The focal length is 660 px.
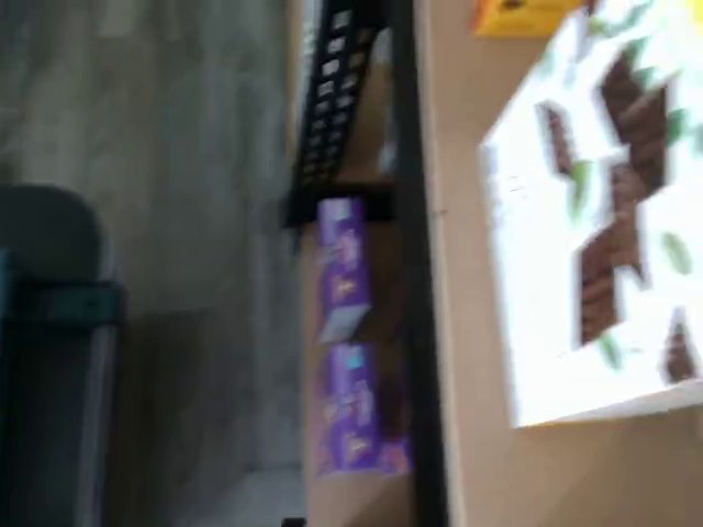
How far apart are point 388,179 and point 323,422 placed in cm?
40.1

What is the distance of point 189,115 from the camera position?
113.1 cm

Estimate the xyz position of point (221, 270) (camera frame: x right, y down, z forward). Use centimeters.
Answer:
(-22.2, -0.8, 105.4)

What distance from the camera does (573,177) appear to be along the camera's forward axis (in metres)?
0.243

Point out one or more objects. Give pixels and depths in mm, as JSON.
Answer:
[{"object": "tan plank", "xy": [473, 385], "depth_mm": 303}, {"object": "taller white box", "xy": [604, 220], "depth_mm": 224}]

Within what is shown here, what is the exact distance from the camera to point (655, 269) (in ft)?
0.650

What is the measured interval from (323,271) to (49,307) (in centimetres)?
32.1

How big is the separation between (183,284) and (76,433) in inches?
16.62

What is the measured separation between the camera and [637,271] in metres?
0.206

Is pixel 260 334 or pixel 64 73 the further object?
pixel 64 73

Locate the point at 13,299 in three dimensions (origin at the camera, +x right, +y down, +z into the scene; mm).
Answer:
(-322, 22, 619)

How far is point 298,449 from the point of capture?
3.243ft

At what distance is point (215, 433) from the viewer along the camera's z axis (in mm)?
974

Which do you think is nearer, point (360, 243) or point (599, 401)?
point (599, 401)

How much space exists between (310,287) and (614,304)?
791 millimetres

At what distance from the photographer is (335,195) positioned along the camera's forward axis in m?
0.972

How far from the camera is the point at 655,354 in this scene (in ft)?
0.653

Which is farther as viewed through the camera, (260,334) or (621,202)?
(260,334)
